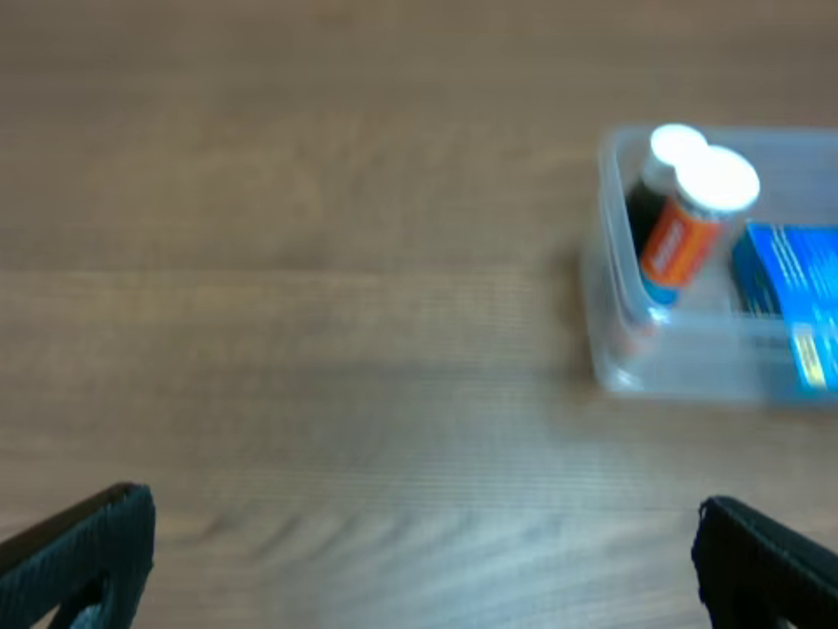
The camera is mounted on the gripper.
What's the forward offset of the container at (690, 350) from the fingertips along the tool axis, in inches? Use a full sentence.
The container at (690, 350) lies ahead of the gripper tips, along the gripper axis, by 6.9 inches.
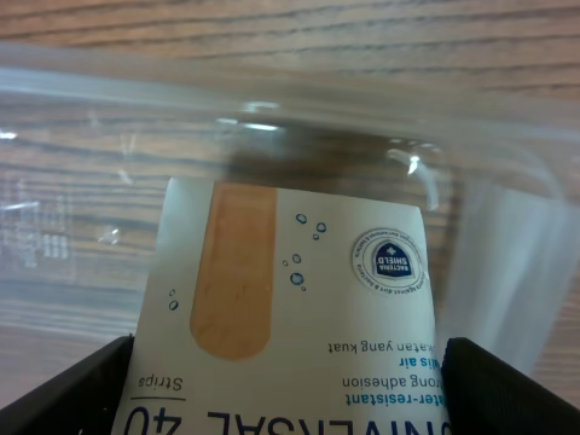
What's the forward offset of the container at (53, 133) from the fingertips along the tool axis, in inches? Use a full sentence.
The container at (53, 133) lies ahead of the gripper tips, along the gripper axis, by 3.9 inches.
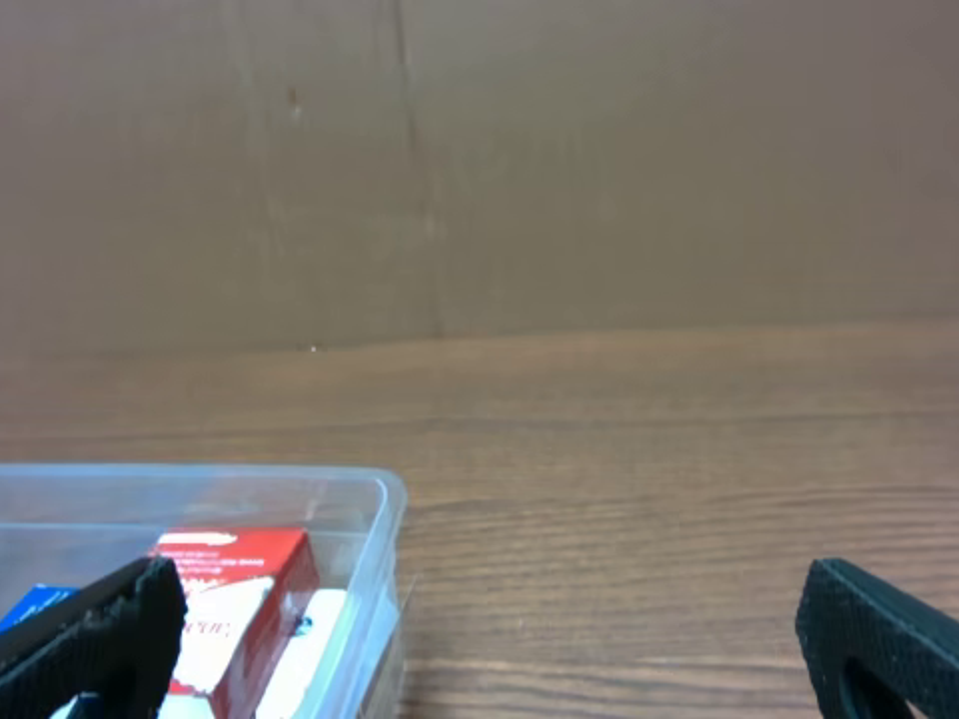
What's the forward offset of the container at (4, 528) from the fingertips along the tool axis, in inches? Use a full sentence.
The container at (4, 528) lies ahead of the gripper tips, along the gripper axis, by 7.1 inches.
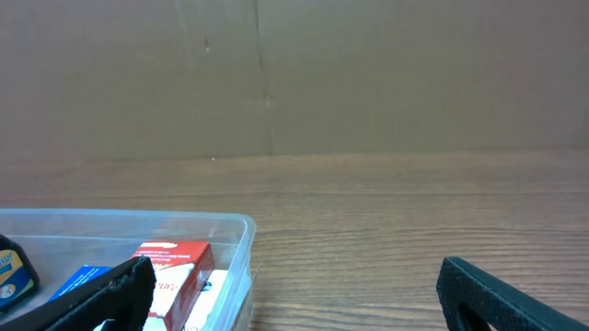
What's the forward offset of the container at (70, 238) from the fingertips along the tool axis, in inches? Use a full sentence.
The container at (70, 238) lies ahead of the gripper tips, along the gripper axis, by 7.2 inches.
